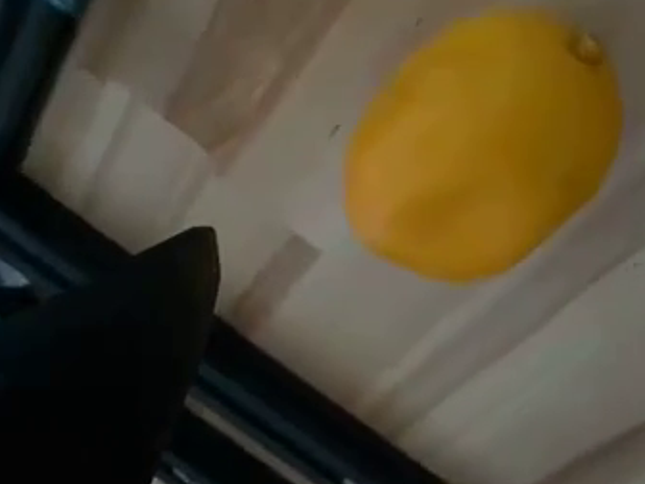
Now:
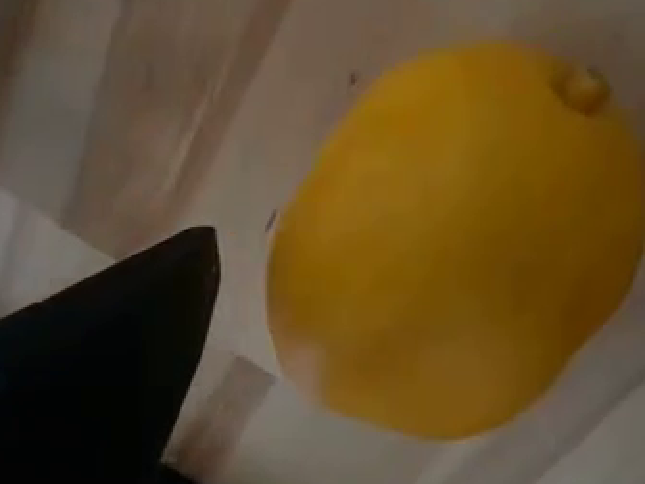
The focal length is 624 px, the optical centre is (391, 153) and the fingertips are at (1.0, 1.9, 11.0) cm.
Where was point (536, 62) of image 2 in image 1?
[555, 29]
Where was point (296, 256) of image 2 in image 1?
[368, 147]
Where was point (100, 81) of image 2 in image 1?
[215, 8]
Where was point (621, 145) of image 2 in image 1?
[609, 87]
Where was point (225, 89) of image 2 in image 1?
[316, 22]
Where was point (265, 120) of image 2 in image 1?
[343, 50]
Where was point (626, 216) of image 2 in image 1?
[608, 135]
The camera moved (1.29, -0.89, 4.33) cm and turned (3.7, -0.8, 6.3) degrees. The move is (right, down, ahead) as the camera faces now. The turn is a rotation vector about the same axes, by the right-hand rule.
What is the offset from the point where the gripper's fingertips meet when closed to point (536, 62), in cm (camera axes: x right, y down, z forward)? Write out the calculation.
Match in image 1: (555, 29)
Lens distortion: small, but the parallax is too slight for a reliable depth
Depth by eye ≈ 9.3 cm
Right of the camera = (x − centre x) × depth / focal length = (536 − 391) × 9.3 / 624 = 2.2 cm
Down from the camera = (y − centre y) × depth / focal length = (62 − 153) × 9.3 / 624 = -1.4 cm
Offset = (right, down, depth) − fingertips = (2.2, -1.4, 9.3) − (1.0, 1.9, 11.0) = (1.2, -3.3, -1.7) cm
Would the fingertips close on that exact spot? no
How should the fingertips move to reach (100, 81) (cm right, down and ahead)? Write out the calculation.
Match in image 1: (215, 8)
Lens distortion: small
Corrected for the turn = (215, 8) rotated by (-3.7, 0.8, -6.3) degrees = (214, 70)
Parallax in x = 214 − 100 = 114 px
Pixels from centre = 214 − 391 = -177 px
Depth = (focal length × move right − pixels from centre × move ahead) / parallax = (624 × 1.29 − (-177) × 4.33) / 114 = (804.96 − (-766.41)) / 114 = 1571.37 / 114 = 13.8 cm
Right of the camera = (x − centre x) × depth / focal length = (100 − 391) × 13.8 / 624 = -6.4 cm
Down from the camera = (y − centre y) × depth / focal length = (81 − 153) × 13.8 / 624 = -1.6 cm
Offset = (right, down, depth) − fingertips = (-6.4, -1.6, 13.8) − (1.0, 1.9, 11.0) = (-7.4, -3.5, 2.8) cm
Would the fingertips close on that exact spot? no
